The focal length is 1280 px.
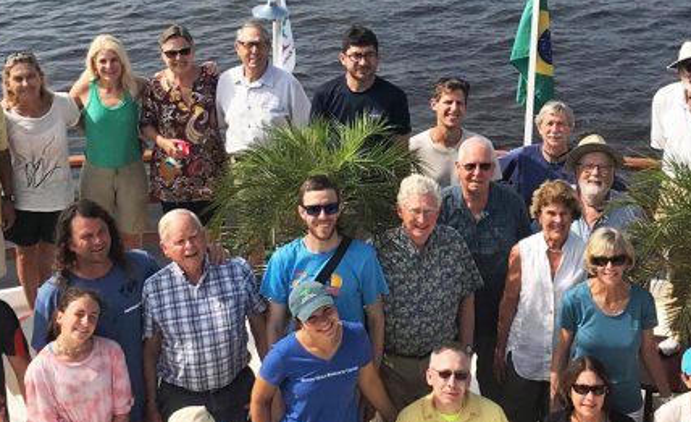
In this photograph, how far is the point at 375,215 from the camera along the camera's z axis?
6597 millimetres

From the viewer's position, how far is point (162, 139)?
7498 millimetres

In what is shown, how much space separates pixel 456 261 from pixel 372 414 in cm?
101

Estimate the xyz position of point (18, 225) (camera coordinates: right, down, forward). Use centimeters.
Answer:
(-198, 9, 790)

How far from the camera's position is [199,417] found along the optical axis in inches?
213

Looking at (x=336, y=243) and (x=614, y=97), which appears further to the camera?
(x=614, y=97)

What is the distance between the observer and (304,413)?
19.6 ft

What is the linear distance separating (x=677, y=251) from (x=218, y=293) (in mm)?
2286

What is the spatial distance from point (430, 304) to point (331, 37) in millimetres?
22669

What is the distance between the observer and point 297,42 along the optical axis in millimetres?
28261

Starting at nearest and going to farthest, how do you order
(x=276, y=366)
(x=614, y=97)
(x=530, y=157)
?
(x=276, y=366)
(x=530, y=157)
(x=614, y=97)

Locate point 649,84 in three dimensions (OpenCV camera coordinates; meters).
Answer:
(6.09, -2.52, 25.38)

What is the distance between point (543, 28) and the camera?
938 cm

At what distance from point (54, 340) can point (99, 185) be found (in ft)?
6.41

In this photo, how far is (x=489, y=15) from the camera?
2960cm

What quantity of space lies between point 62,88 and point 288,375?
21.9 m

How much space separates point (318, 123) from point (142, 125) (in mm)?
1233

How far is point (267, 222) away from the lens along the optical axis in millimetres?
6670

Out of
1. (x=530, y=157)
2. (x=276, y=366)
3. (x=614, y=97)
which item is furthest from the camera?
(x=614, y=97)

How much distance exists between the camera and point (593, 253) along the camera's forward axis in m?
5.90

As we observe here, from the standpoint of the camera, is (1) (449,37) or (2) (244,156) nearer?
(2) (244,156)

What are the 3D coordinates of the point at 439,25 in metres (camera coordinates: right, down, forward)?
(2.14, -4.19, 28.96)

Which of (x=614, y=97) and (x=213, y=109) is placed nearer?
(x=213, y=109)
